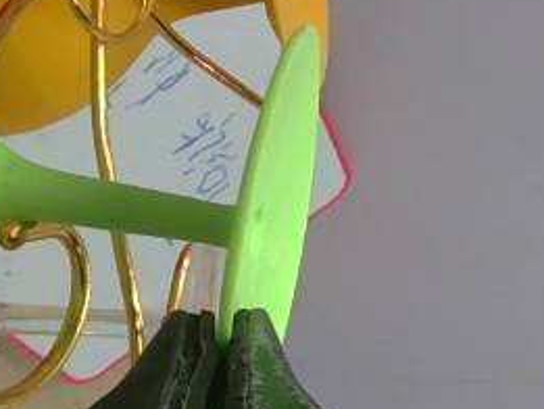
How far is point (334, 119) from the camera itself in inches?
29.58

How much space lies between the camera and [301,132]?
0.173 meters

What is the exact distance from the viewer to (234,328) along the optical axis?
0.423 ft

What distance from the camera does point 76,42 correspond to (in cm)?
31.7

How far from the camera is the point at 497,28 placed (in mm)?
647

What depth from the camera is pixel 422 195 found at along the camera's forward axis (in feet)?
2.649

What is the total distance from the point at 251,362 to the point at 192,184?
565mm

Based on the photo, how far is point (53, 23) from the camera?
0.311 metres

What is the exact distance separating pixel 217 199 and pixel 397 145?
16.6cm

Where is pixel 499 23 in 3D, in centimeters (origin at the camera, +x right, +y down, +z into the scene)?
(16.4, -13.0, 64.4)

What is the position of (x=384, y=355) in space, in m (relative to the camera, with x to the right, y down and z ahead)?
(0.129, 0.173, 1.035)

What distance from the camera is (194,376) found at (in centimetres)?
11.1

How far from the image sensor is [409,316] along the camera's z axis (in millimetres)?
963

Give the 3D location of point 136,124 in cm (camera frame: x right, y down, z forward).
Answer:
(-9.1, -5.4, 59.9)
